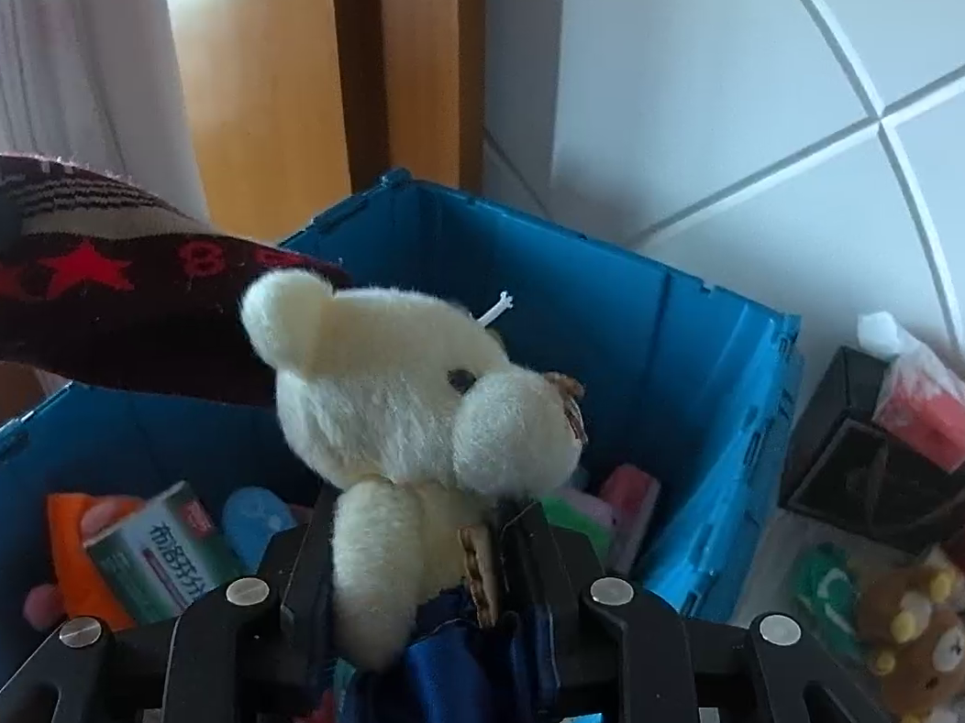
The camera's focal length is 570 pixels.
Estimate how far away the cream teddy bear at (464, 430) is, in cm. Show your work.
Actual size ≈ 4.8 cm
Endpoints: (318, 473), (573, 399)
Size in the image = √((573 - 318)² + (473 - 399)²) = 266 px
Depth = focal length · actual size / size in the image = 570 · 4.8 / 266 = 10.3 cm
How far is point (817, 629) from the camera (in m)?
0.434
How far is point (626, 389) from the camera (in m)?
0.515
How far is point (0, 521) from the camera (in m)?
0.293
